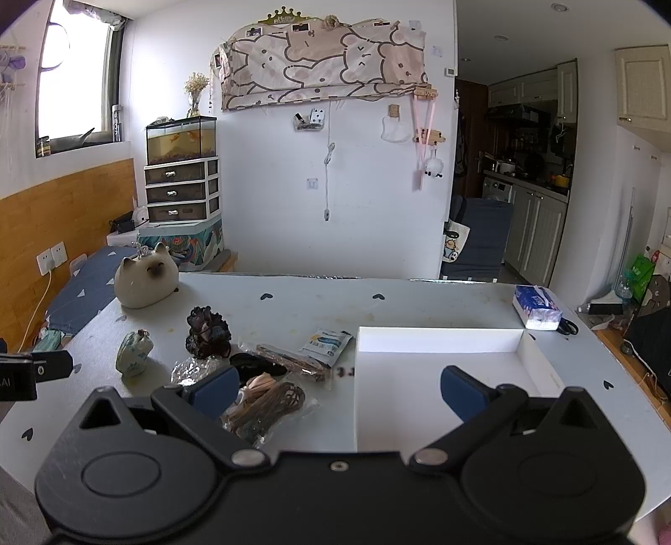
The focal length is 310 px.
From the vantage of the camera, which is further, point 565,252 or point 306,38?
point 565,252

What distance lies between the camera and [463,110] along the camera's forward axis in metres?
2.95

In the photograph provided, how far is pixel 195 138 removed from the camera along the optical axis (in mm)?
1149

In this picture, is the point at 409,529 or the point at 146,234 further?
the point at 146,234

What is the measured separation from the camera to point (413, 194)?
144.5 cm

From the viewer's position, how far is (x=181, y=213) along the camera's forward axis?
1.27m

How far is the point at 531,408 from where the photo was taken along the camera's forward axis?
2.95 inches

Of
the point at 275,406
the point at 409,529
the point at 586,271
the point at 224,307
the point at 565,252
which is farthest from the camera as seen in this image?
the point at 565,252

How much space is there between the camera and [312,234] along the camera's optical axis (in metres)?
1.55

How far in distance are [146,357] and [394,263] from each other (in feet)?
4.41

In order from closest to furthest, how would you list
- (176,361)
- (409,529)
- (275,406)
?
(409,529)
(275,406)
(176,361)

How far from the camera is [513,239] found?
2579 millimetres

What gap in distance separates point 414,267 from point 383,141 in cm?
67.5

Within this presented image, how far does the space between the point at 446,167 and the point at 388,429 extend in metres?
1.32

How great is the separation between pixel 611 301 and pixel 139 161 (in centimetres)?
288.4

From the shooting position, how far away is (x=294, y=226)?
1.54 m

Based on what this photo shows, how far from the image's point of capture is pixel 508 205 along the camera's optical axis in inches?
58.31

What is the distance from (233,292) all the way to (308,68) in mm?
1100

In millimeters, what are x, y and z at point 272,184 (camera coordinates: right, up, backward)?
(-348, 523, -1440)

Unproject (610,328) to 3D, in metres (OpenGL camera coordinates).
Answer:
(1.660, -0.233, -1.400)

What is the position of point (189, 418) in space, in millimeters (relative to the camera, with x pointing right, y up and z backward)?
(-39, -32, -68)

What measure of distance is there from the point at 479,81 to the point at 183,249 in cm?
344.1

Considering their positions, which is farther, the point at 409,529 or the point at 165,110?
the point at 165,110
